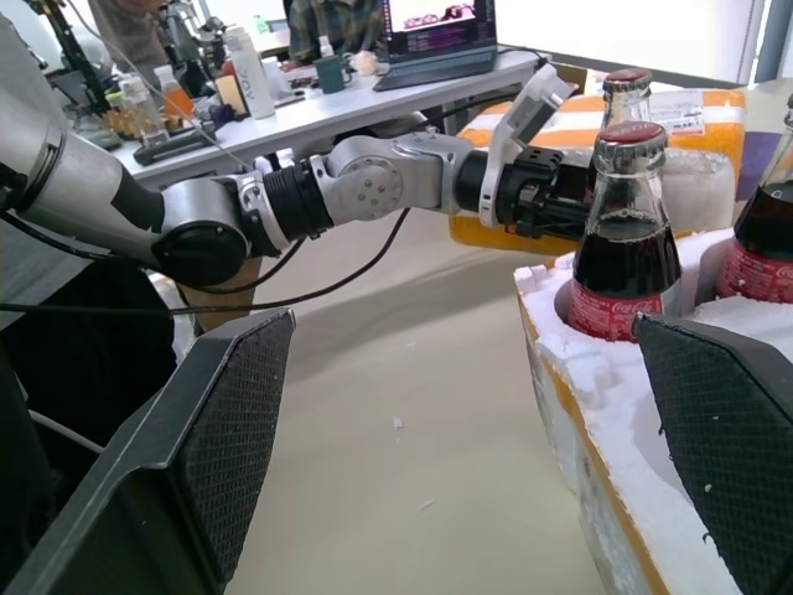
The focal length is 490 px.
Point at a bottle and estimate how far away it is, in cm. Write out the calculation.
Pixel: (626, 269)
Opposite edges: (621, 340), (645, 123)
Apparent span = √((645 − 621)² + (340 − 123)²) = 218 px
Real span ≈ 9.7 cm
Depth = focal length × real span ÷ apparent span = 490 × 9.7 ÷ 218 = 21.8 cm
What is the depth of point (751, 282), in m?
0.233
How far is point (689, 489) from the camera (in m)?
0.078
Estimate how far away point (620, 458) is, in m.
0.176
